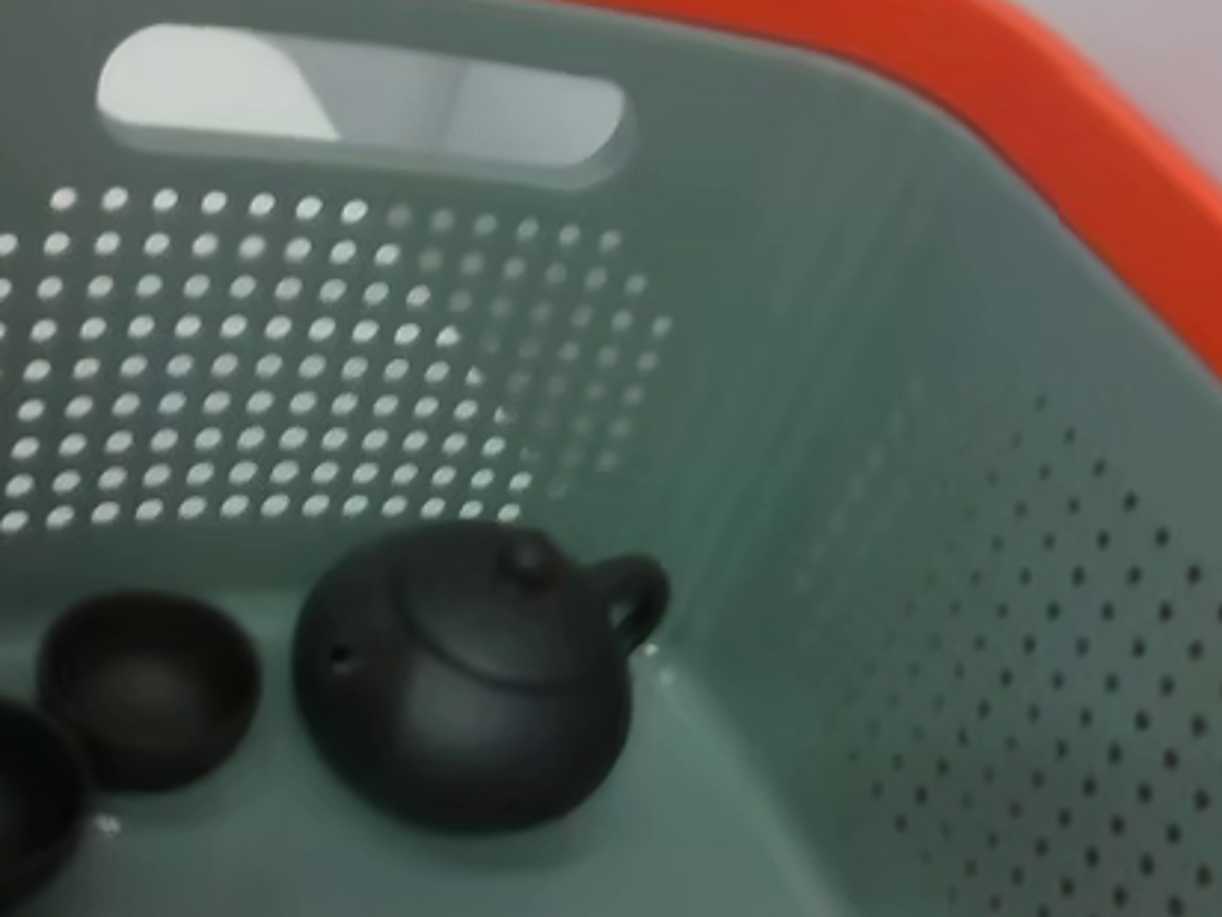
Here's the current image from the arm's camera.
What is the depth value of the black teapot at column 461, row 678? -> The black teapot at column 461, row 678 sits about 0.395 m away.
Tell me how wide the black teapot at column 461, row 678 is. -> That'd be about 0.078 m.
